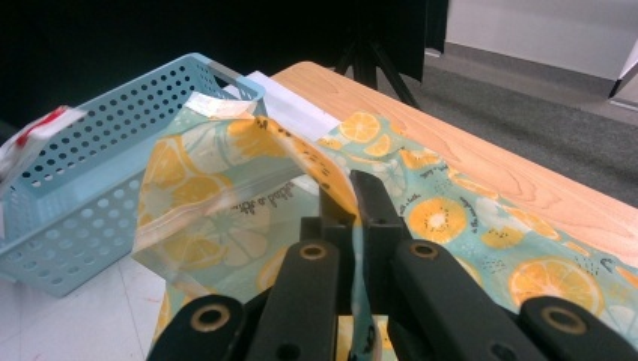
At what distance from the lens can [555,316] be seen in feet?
0.185

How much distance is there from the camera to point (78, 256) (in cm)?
29.9

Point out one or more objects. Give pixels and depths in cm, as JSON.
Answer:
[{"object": "blue basket", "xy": [82, 187], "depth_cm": 42.5}]

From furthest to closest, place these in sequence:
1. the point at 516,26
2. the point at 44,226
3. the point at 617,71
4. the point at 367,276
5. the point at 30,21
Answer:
the point at 516,26 → the point at 617,71 → the point at 30,21 → the point at 44,226 → the point at 367,276

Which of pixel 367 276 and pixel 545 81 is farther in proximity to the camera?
pixel 545 81

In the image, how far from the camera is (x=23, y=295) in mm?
324

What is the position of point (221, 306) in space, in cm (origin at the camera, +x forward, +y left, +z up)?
(6.0, 1.8, -2.3)

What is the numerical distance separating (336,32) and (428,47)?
64.6 centimetres

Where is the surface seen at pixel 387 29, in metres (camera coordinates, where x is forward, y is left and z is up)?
(1.285, -0.276, 0.600)

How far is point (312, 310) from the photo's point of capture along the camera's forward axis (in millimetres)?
56

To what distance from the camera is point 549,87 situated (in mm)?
1345

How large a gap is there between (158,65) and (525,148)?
130.1cm

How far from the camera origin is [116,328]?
279 mm

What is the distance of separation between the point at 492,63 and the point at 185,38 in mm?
1344

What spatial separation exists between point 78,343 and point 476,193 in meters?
0.366

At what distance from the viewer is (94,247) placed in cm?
30.4

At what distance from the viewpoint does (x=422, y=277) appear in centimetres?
6.4

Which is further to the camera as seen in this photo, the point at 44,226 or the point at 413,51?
the point at 413,51
